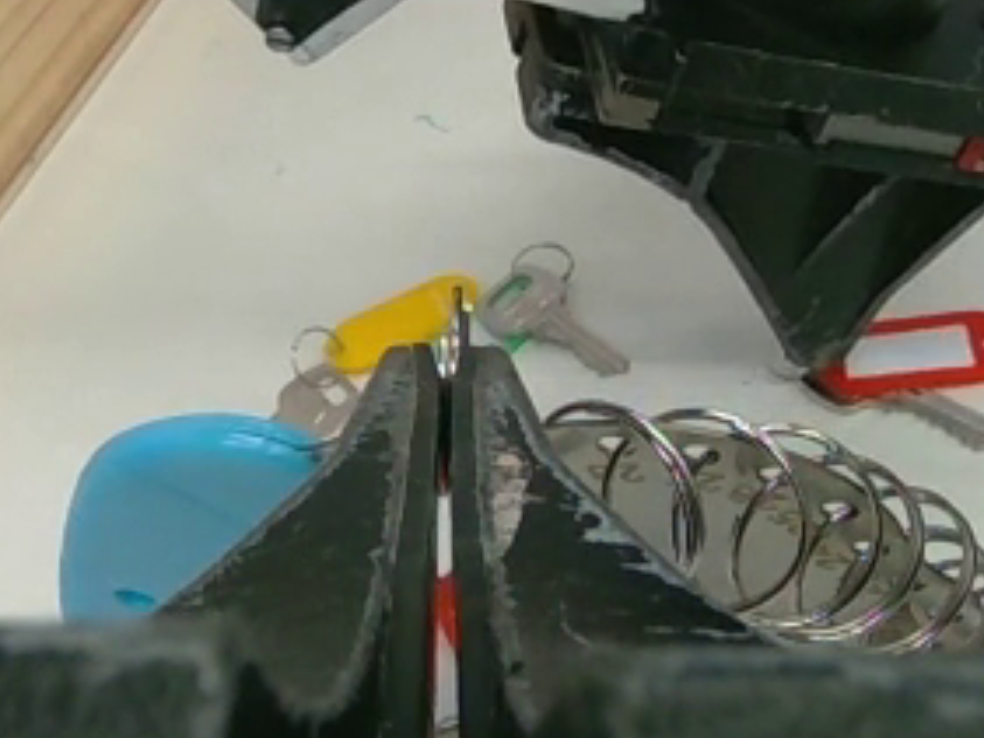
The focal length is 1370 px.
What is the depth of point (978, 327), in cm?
33.2
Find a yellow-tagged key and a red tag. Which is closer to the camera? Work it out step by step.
Yellow-tagged key: at (414, 313), depth ≈ 40.3 cm
Red tag: at (975, 348), depth ≈ 32.7 cm
Comparison: 32.7 < 40.3
Answer: red tag
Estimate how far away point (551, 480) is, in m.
0.103
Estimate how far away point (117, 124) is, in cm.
55.1
